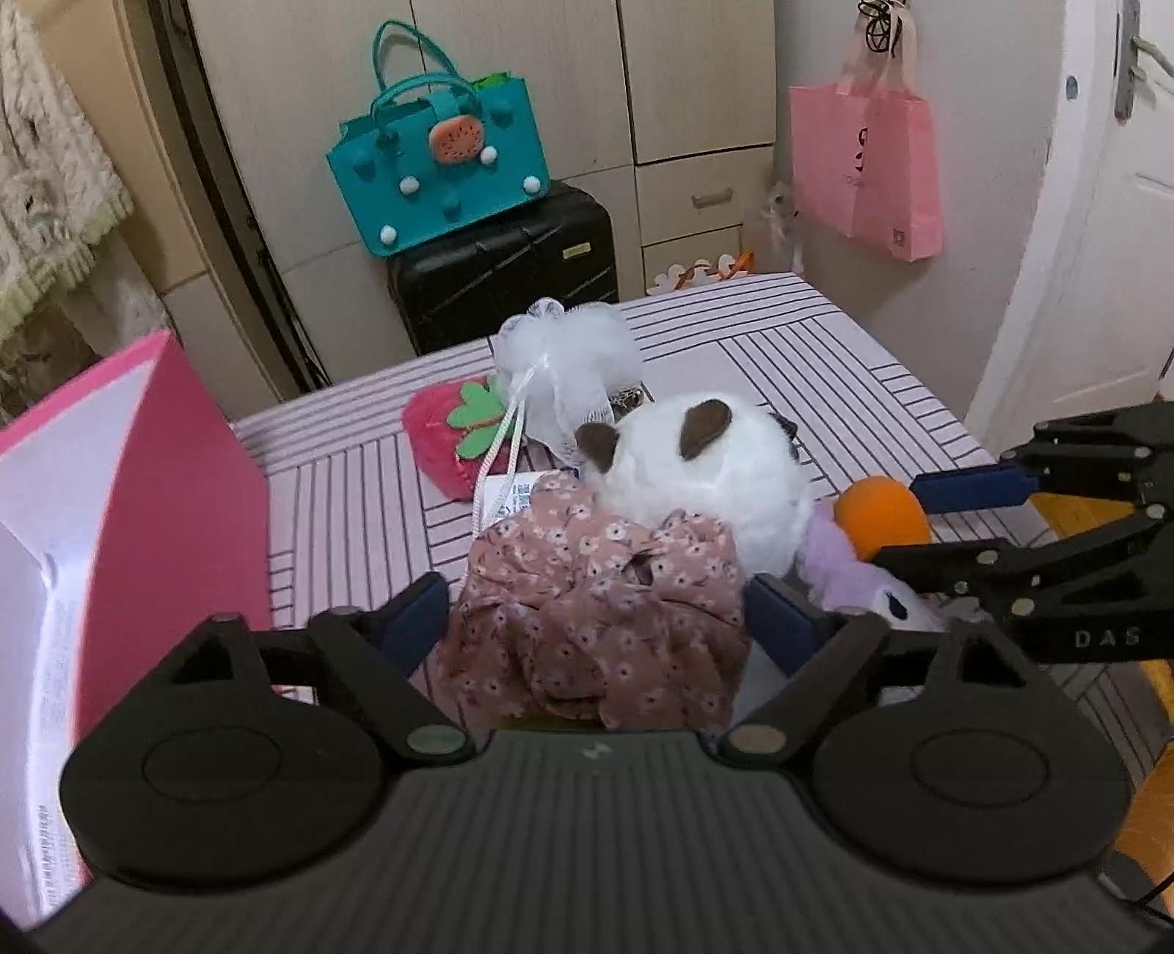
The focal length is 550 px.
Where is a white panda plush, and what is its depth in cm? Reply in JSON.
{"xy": [715, 455], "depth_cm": 16.8}
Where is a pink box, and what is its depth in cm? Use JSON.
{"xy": [132, 498], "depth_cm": 13.2}
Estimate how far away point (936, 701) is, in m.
0.06
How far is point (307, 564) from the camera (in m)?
0.23
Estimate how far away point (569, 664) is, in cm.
13.1
